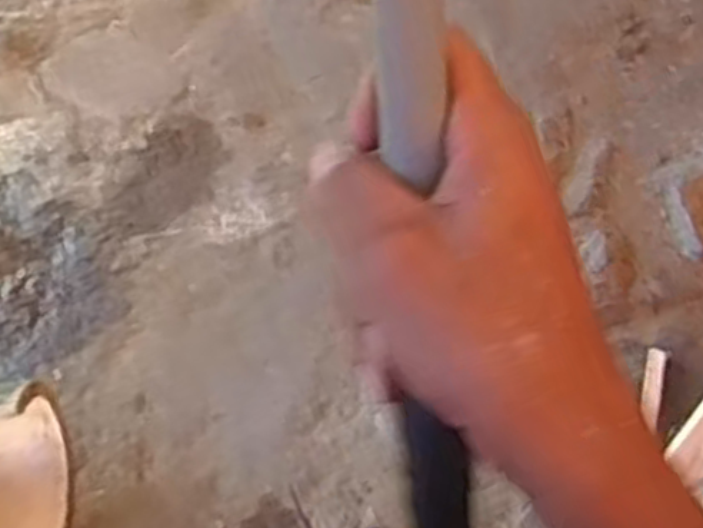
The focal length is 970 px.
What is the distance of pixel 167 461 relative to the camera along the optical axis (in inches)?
28.12

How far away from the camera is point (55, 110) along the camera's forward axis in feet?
2.782

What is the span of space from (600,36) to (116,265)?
1.429 ft

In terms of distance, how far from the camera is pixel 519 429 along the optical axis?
0.832ft

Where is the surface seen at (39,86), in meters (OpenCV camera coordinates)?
(-0.256, -0.152, 0.864)

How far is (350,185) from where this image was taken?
10.72 inches

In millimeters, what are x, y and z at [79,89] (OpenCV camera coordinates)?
(-222, -149, 854)

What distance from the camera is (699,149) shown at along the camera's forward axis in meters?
0.750

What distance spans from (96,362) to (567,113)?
404 mm

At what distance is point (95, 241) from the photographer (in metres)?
0.797

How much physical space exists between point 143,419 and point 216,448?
5.8 cm

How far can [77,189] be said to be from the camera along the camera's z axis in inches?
32.16

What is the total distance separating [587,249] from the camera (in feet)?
2.338

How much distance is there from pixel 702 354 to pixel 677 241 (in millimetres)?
89

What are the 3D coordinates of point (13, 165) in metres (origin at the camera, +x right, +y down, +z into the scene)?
(-0.263, -0.083, 0.833)

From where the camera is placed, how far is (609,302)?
69.6 cm
